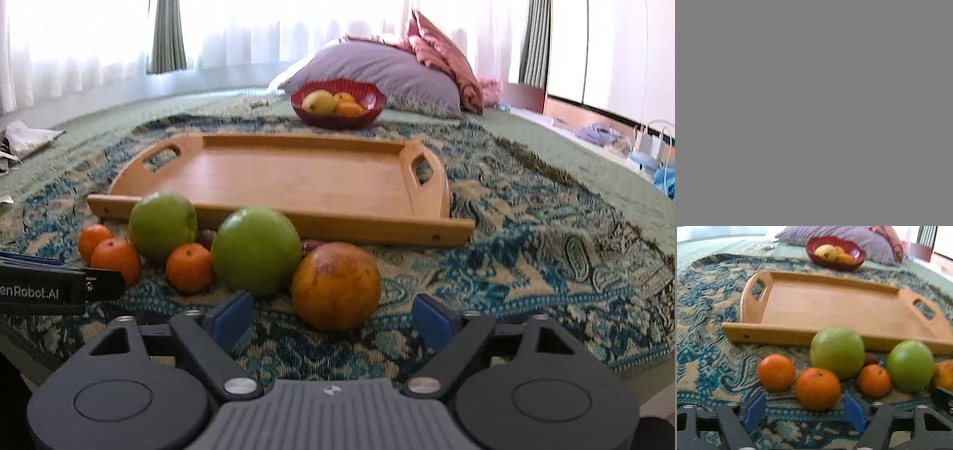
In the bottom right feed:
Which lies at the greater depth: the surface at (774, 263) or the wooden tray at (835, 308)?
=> The surface at (774, 263), it's more distant.
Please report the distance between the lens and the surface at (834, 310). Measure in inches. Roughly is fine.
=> Approximately 13 in.
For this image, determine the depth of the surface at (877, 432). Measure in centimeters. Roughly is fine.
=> Looks like 7 cm.
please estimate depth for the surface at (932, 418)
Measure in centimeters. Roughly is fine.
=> The surface at (932, 418) sits about 8 cm away.
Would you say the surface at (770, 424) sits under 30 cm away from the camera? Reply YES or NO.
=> YES
